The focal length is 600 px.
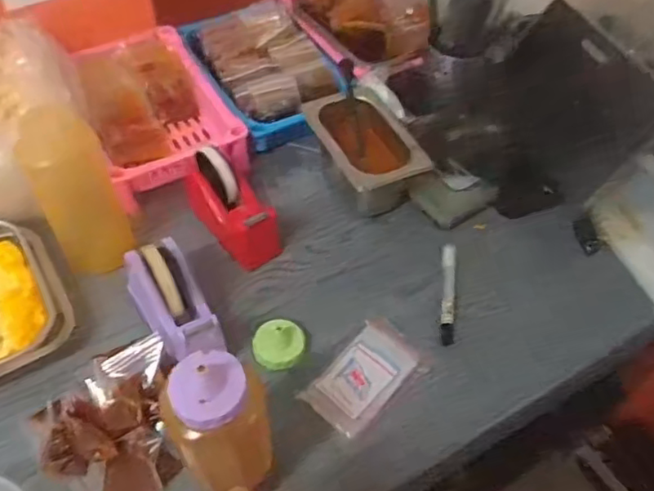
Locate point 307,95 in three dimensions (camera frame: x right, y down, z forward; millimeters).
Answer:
(-32, -241, 995)

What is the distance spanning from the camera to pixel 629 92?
74.3cm

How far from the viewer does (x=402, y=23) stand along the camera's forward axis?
98.4 centimetres

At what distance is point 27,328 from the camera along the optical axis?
678 millimetres

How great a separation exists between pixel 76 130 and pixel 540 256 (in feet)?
1.997

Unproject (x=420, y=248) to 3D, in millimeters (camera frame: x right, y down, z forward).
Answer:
(124, 6, 790)

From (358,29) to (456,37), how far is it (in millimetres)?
184

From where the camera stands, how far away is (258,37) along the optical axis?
994mm

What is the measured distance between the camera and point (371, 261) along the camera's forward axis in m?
0.781

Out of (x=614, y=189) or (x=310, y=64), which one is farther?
(x=310, y=64)

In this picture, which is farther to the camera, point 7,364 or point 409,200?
point 409,200

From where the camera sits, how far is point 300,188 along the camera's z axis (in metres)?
0.855

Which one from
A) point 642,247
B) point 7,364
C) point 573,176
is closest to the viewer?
point 7,364

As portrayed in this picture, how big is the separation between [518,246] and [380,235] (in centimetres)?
19.8

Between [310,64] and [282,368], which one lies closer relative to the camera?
[282,368]

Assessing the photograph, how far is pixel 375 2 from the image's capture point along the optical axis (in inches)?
39.15

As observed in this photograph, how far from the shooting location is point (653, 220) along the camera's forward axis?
2.458ft

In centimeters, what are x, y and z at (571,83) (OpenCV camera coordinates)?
(32.3, -21.1, 80.3)

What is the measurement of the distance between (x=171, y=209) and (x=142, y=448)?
0.392 meters

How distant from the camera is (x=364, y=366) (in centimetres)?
66.8

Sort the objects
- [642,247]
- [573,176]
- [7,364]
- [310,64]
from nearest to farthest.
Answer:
[7,364] < [642,247] < [573,176] < [310,64]

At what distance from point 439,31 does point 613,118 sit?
280 mm

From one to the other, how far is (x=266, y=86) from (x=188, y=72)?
134mm
